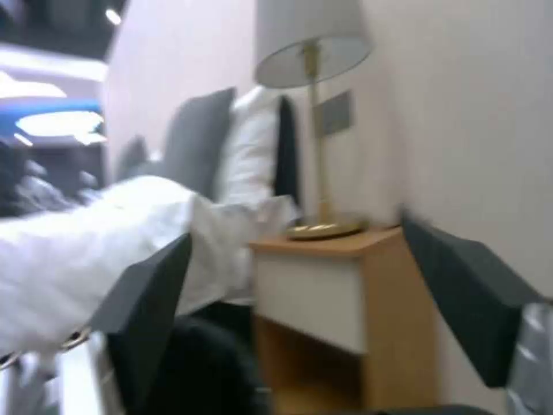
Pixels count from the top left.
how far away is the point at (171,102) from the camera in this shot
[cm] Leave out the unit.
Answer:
193.6
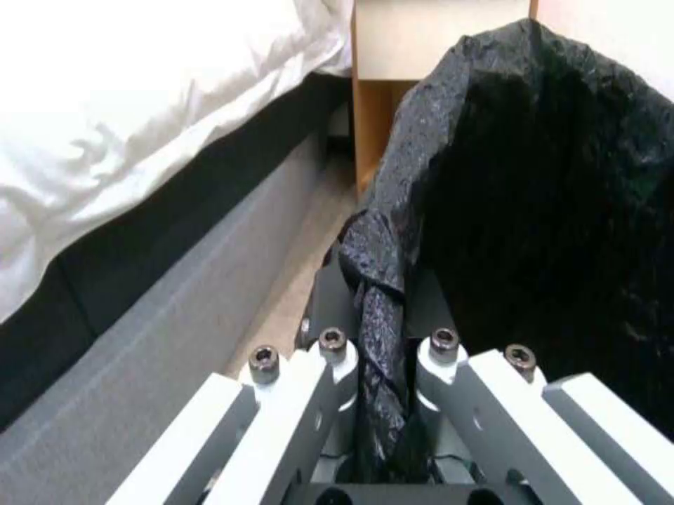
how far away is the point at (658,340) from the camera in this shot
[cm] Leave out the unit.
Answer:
18.0
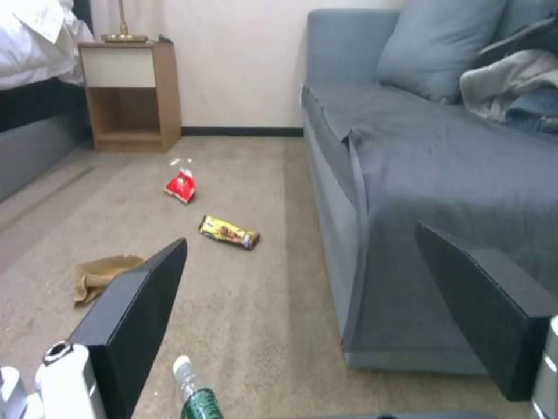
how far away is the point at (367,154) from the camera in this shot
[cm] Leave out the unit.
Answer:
47.5
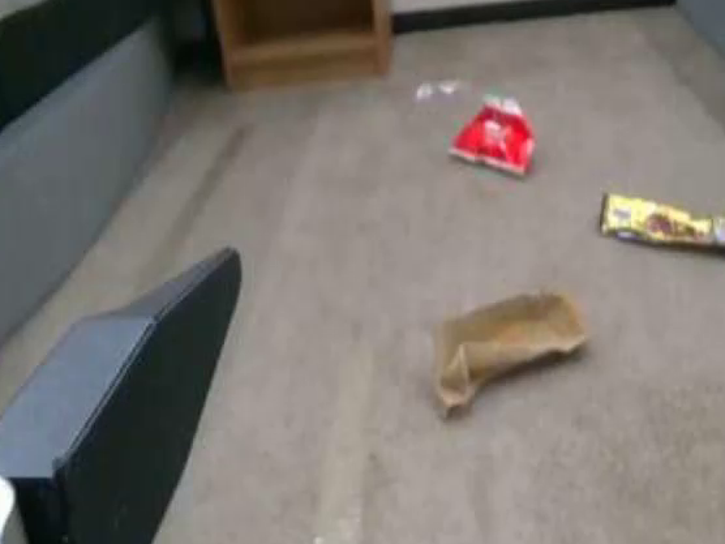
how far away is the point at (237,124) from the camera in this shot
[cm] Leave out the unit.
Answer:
148.8
